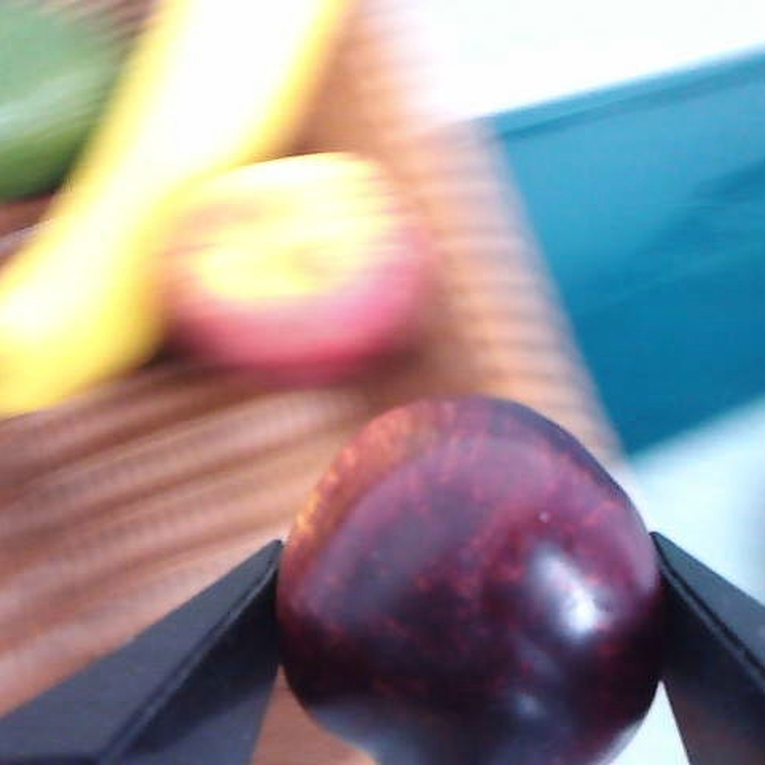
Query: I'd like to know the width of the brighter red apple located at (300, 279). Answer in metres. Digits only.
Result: 0.073
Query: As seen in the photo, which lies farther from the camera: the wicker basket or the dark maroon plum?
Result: wicker basket
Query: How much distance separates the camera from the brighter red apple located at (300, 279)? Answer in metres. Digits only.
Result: 0.199
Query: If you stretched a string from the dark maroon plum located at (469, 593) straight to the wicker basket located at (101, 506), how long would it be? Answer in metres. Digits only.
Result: 0.186
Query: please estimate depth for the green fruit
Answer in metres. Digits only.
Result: 0.209
